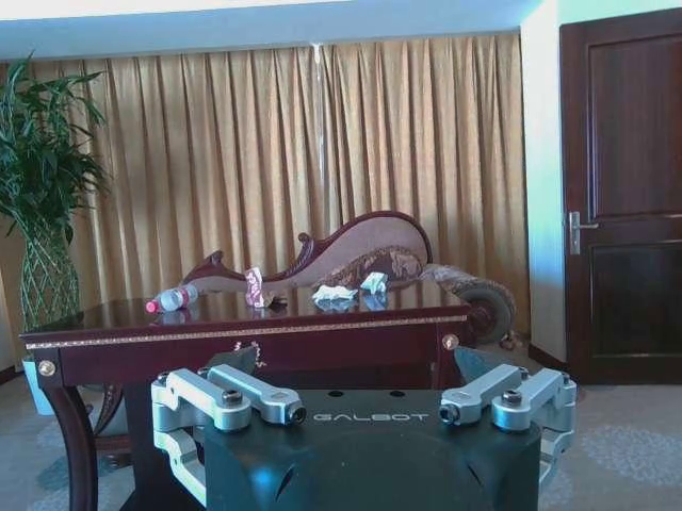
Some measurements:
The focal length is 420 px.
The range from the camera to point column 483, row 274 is 323 centimeters.
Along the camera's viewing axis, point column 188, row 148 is 316 centimeters out.
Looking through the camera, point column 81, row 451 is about 119 centimeters away.
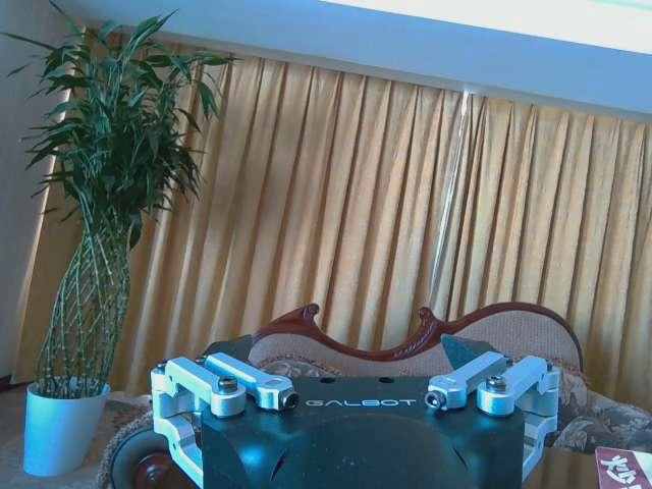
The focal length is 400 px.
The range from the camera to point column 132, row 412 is 240 centimeters.
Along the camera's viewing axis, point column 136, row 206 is 188 centimeters out.
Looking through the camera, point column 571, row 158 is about 261 centimeters away.
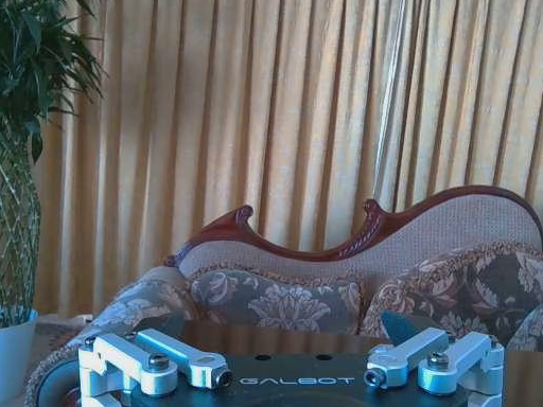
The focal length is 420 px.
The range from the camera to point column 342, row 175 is 239 centimeters.
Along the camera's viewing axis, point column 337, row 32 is 234 centimeters out.
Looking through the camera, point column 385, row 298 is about 163 centimeters away.
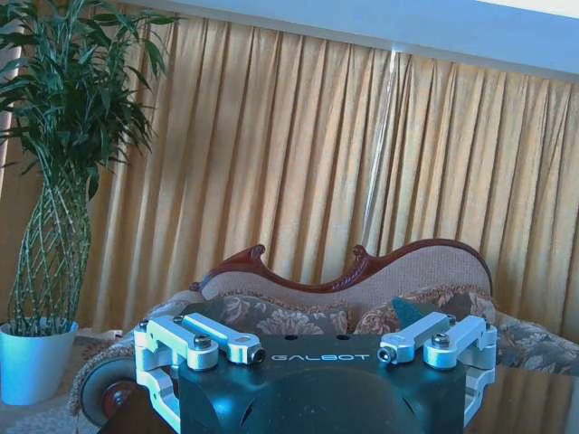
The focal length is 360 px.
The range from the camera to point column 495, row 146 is 262 centimeters.
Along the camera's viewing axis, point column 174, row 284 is 254 centimeters out.
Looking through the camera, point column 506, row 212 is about 264 centimeters away.
